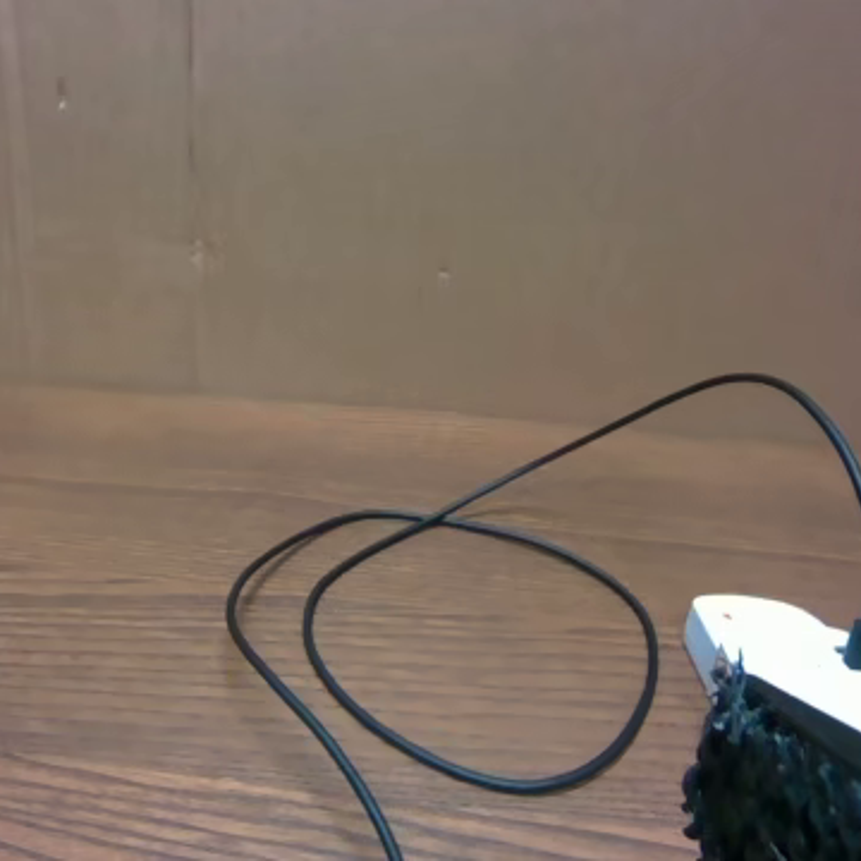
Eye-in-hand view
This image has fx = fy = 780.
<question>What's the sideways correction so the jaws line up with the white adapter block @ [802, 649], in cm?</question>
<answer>18.1 cm to the right.</answer>
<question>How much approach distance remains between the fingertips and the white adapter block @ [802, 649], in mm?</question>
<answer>About 166 mm.</answer>
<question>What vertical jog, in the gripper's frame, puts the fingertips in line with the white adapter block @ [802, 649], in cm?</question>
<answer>13.2 cm down.</answer>
